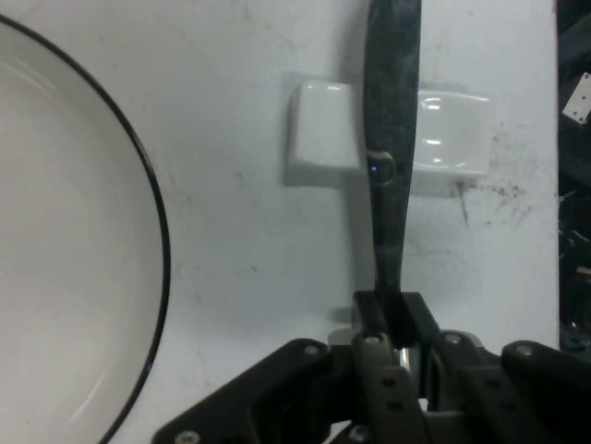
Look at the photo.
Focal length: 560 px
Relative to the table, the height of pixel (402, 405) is 11 cm.
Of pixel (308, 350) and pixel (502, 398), pixel (308, 350) is lower.
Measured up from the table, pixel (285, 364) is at 9 cm.
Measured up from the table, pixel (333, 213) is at 0 cm.
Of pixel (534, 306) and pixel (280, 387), pixel (280, 387) is higher.
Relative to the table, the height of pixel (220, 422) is 11 cm.
